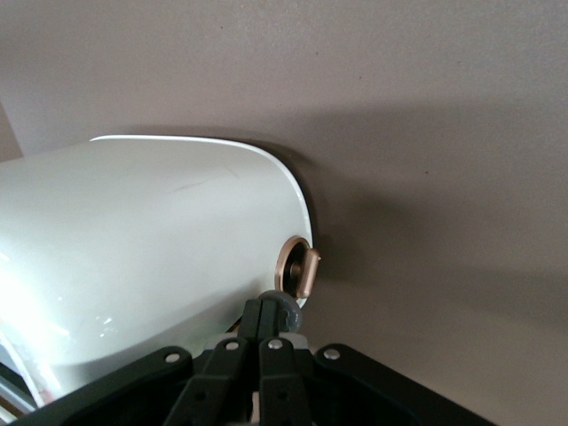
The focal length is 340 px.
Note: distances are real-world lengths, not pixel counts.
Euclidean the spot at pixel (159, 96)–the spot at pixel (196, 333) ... 19 centimetres
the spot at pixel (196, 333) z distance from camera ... 14 centimetres
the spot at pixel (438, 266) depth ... 20 centimetres
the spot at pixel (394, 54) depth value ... 17 centimetres
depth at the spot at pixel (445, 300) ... 20 centimetres
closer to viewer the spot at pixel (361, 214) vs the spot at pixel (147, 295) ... The spot at pixel (147, 295)
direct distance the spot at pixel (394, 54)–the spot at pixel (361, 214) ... 9 centimetres
